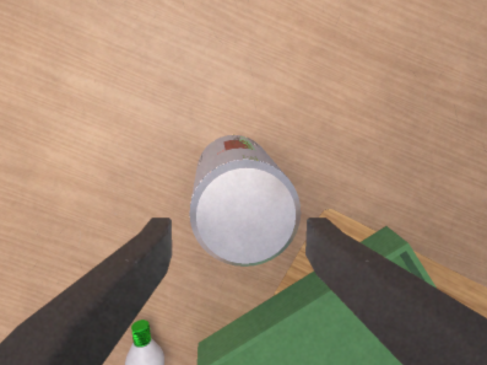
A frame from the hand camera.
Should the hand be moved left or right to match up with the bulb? Left.
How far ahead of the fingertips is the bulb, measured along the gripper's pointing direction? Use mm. About 136 mm.
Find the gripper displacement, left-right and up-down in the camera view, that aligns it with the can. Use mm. 5 mm to the right, 2 mm up.
